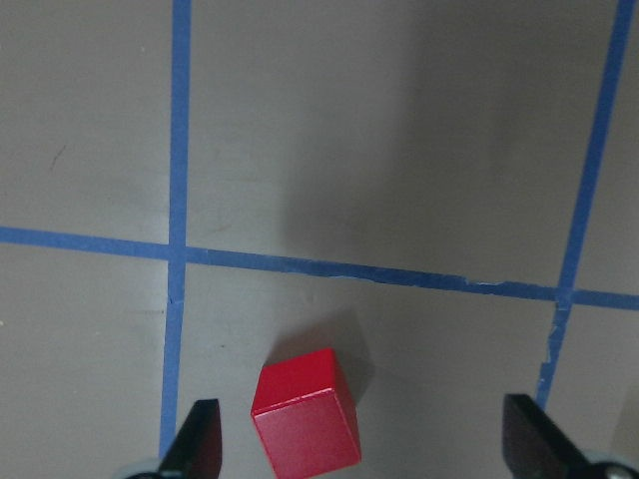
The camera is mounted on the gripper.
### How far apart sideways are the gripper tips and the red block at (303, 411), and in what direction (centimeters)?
Should be 2.3 centimeters to the left.

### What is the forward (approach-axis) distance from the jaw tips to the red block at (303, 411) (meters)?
That'd be 0.081 meters.

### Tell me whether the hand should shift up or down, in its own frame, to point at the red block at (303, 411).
You'd move down.

